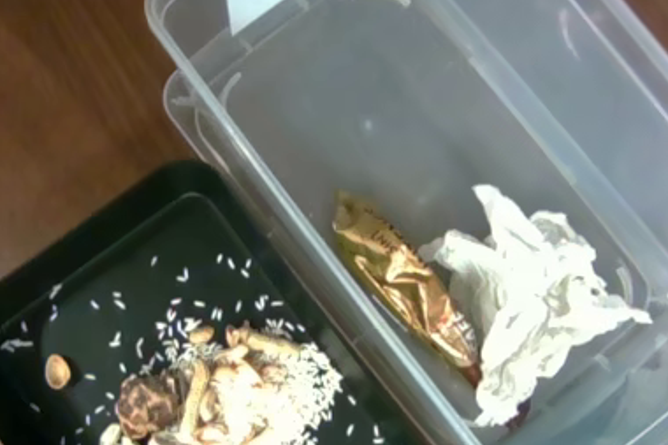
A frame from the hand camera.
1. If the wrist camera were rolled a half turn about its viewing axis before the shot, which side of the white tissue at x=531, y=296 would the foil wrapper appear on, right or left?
right
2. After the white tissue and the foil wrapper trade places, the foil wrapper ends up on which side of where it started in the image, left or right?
right
